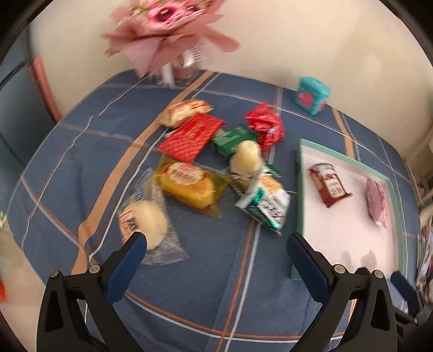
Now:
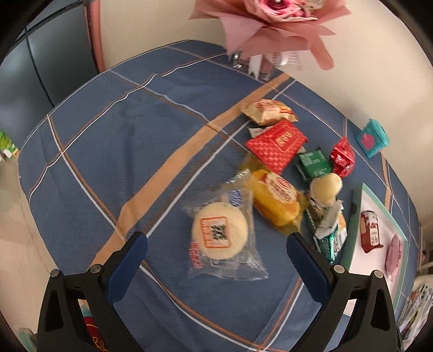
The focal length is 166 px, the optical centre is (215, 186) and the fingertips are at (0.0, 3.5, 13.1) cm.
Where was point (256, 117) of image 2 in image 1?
[169, 121]
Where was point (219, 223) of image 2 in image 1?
[130, 216]
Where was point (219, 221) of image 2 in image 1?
[129, 215]
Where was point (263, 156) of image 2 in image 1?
[174, 153]
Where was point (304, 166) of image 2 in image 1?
[219, 146]
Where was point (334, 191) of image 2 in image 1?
[251, 157]
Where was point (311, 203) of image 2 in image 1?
[233, 177]
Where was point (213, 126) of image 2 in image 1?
[136, 144]
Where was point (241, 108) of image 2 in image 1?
[158, 119]
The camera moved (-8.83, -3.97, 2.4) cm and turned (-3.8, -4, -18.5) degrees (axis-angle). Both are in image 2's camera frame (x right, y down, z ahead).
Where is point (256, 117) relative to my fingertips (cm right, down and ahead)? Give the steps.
Same point in image 1: (169, 121)
Lens distortion: too large to triangulate
Depth by eye ≈ 25.1 cm
Right of the camera ≈ 6.7 cm
Down from the camera ≈ -11.3 cm
Offset = (right, down, depth) − fingertips = (6.7, -11.3, 25.1) − (0.0, 3.5, 13.1) = (6.7, -14.8, 12.0) cm
Would the fingertips close on that exact spot? no
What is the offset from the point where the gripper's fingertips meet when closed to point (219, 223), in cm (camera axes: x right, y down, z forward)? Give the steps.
Same point in image 1: (130, 216)
Lens distortion: too large to triangulate
Depth by eye ≈ 14.5 cm
Right of the camera = (x − centre x) × depth ÷ focal length = (219 − 215) × 14.5 ÷ 166 = 0.3 cm
Down from the camera = (y − centre y) × depth ÷ focal length = (223 − 186) × 14.5 ÷ 166 = 3.2 cm
Offset = (right, down, depth) − fingertips = (0.3, 3.2, 14.5) − (0.0, 3.5, 13.1) = (0.3, -0.3, 1.4) cm
Would the fingertips close on that exact spot? maybe
